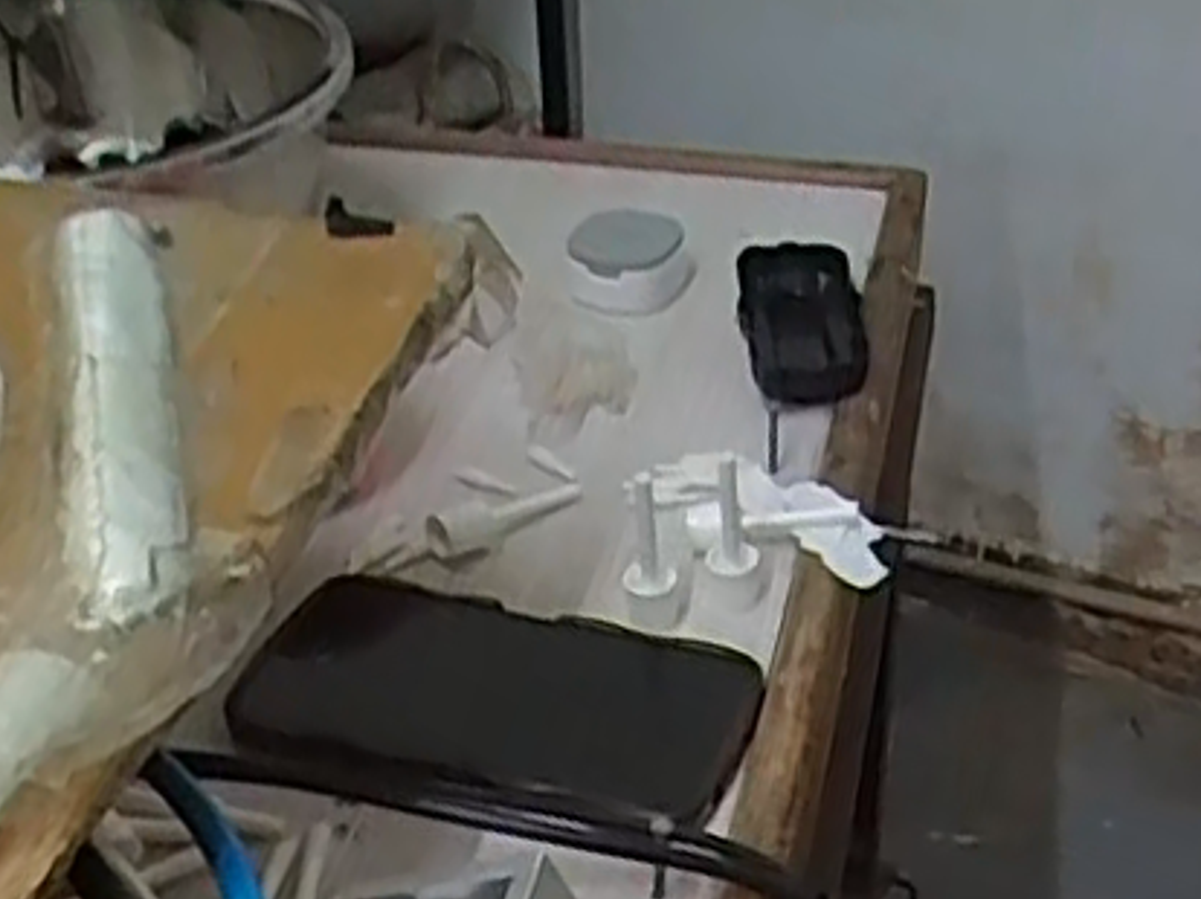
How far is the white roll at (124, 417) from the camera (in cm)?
41.6
